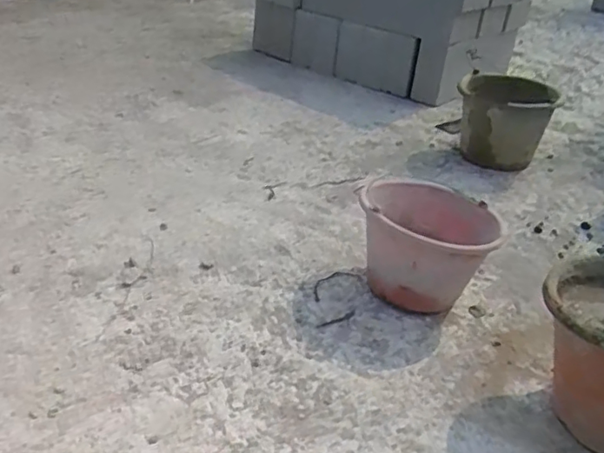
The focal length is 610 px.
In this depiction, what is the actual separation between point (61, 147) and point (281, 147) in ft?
1.78

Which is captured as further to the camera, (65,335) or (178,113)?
(178,113)

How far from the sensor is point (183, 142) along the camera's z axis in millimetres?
1567

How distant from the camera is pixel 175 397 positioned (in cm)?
81.7

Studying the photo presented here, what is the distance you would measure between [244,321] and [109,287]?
241 mm

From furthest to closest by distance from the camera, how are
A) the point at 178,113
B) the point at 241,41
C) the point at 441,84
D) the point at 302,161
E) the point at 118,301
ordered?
the point at 241,41, the point at 441,84, the point at 178,113, the point at 302,161, the point at 118,301

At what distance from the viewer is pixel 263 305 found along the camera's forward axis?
102.0 cm

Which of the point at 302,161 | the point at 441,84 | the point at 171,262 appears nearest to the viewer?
the point at 171,262

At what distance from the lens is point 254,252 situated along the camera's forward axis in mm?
1155

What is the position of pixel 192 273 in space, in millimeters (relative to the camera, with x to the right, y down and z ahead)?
(-193, 83, 1073)

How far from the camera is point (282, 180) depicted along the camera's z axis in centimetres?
143.8

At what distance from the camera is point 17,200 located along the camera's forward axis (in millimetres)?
1237

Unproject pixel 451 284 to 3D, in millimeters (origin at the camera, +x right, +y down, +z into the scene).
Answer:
(243, 95, 996)

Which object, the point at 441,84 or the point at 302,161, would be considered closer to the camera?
the point at 302,161

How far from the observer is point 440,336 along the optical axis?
0.99 m

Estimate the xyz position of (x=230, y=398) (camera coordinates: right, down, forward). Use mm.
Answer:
(-97, 234, 828)

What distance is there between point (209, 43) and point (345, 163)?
48.89 inches

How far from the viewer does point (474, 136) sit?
1.60 meters

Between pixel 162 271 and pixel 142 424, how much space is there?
1.145 ft

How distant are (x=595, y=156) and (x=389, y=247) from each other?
1071 millimetres

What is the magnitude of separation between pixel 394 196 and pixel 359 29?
1.14m

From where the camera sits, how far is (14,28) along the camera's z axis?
89.71 inches

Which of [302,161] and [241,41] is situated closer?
[302,161]
